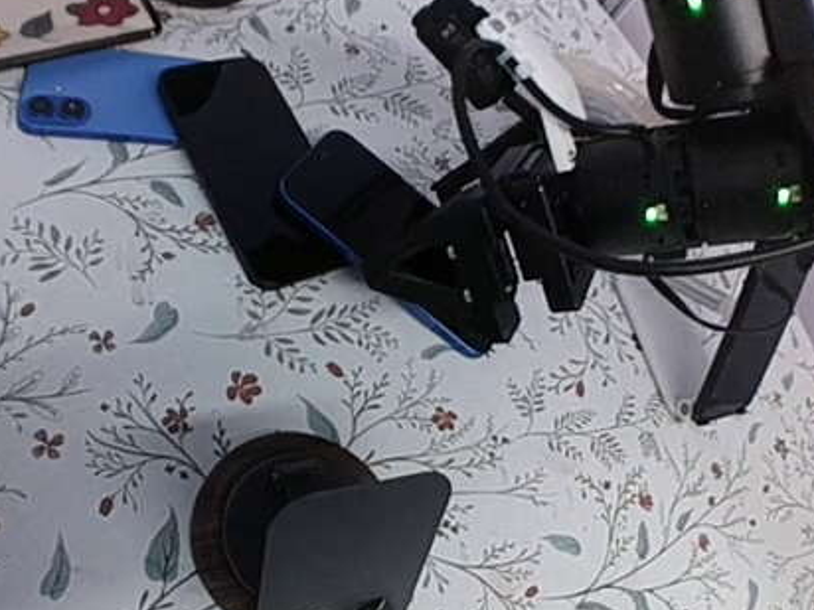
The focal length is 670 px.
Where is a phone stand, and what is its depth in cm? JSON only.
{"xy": [311, 547], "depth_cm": 21.6}
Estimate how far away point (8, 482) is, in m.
0.245
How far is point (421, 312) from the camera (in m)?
0.358
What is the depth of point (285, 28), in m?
0.440
